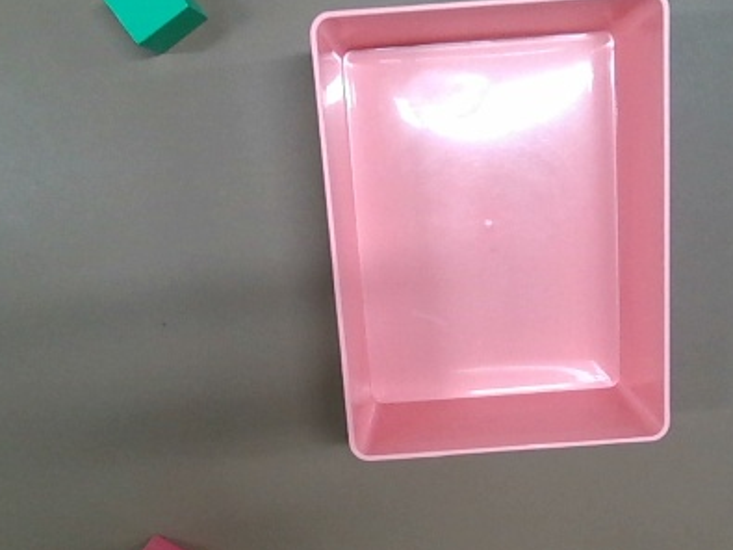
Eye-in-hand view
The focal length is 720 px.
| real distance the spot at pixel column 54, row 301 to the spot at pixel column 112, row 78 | 19.6 centimeters. |
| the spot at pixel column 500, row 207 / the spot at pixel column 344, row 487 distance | 28.8 centimeters. |
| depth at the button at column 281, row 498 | Not in frame. |
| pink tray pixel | column 648, row 218 |
